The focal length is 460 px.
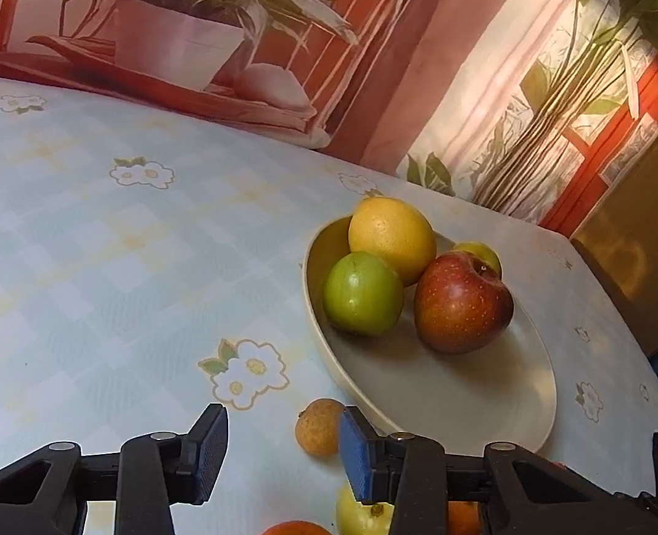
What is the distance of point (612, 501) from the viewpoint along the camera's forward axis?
64 mm

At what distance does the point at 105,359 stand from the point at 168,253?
0.081 m

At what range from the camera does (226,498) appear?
171 mm

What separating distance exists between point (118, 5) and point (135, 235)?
0.309 metres

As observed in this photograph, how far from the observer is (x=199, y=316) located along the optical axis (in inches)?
9.18

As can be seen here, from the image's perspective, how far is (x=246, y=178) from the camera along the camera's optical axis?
34.8 centimetres

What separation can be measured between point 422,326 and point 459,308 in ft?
0.091

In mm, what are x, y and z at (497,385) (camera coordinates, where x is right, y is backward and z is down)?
(116, -294, 77)

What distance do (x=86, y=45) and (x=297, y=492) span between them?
1.579ft

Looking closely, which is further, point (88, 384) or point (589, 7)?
point (589, 7)

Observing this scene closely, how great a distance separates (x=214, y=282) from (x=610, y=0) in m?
0.621

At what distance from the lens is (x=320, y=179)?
1.305 feet

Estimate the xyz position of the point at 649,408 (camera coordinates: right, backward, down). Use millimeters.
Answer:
(358, -401, 142)

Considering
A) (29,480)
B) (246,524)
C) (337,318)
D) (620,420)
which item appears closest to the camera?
(29,480)

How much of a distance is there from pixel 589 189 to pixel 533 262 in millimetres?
321

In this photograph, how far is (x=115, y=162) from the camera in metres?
0.293

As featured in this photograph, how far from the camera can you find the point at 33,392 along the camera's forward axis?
0.529 ft

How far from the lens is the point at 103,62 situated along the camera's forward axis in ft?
1.413

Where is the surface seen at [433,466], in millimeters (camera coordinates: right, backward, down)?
(22, -87, 40)

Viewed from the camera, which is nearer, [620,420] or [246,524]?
[246,524]

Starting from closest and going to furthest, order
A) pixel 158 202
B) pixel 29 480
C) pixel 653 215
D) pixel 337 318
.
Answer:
pixel 29 480 → pixel 337 318 → pixel 158 202 → pixel 653 215

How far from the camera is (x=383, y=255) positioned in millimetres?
281

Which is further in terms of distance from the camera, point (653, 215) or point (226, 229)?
point (653, 215)
